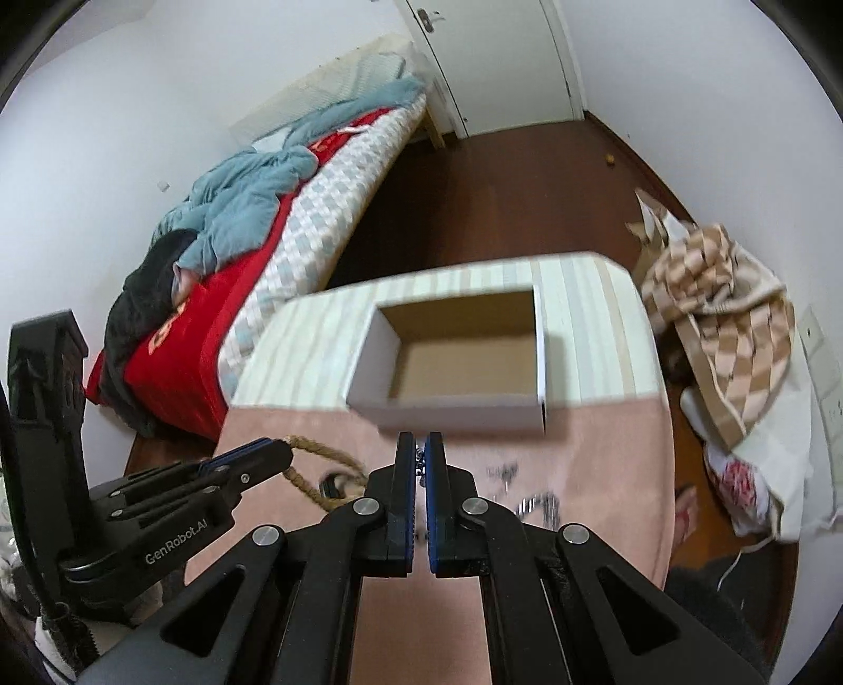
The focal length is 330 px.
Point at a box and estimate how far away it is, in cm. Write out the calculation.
Pixel: (449, 364)
Edges: (445, 297), (446, 432)
Span in the image = √((446 - 445)² + (432 - 297)²) = 135 px
Real span ≈ 13.9 cm
Depth = focal length · real span / span in the image = 330 · 13.9 / 135 = 34.0 cm
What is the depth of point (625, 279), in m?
0.320
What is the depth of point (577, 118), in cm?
160.8
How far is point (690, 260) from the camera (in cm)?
46.0
